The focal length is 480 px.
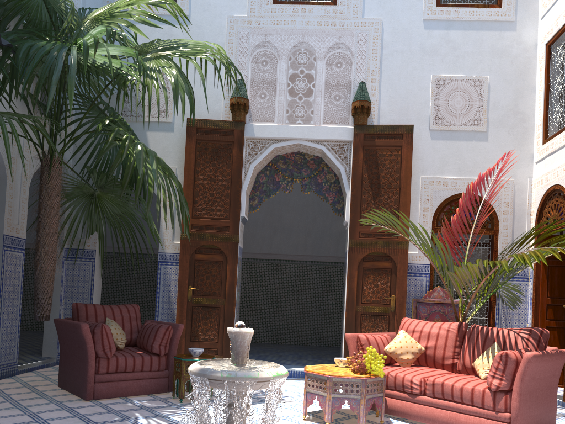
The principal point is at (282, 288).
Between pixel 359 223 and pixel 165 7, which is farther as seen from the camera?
pixel 359 223

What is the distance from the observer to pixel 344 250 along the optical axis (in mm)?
7560

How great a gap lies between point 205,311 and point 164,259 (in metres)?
0.69

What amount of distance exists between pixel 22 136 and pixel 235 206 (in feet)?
6.23

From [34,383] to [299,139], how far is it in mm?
3282

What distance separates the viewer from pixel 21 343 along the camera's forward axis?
5911 millimetres

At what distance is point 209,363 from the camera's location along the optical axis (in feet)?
6.45

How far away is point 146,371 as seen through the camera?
359 cm

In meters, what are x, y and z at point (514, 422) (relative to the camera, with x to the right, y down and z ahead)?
(1.30, 0.75, 2.71)

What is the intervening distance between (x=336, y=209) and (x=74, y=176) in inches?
107

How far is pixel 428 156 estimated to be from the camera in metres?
4.79

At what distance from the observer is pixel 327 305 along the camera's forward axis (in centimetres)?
755

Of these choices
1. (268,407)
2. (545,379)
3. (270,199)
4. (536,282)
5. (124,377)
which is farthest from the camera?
(270,199)

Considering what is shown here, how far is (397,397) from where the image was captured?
3.28m

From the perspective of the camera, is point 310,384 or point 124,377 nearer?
point 310,384

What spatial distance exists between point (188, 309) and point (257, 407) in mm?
1638

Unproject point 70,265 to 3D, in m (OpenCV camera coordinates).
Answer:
(-2.16, -0.24, 4.93)

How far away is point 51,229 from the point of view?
3689 mm

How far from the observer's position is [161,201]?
490 centimetres

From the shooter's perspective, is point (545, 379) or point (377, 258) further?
point (377, 258)

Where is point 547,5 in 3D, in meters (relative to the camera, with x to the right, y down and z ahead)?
(2.52, -2.69, 4.60)

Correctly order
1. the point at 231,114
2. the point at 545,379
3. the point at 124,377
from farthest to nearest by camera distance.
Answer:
the point at 231,114
the point at 124,377
the point at 545,379

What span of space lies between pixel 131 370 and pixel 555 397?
287 cm
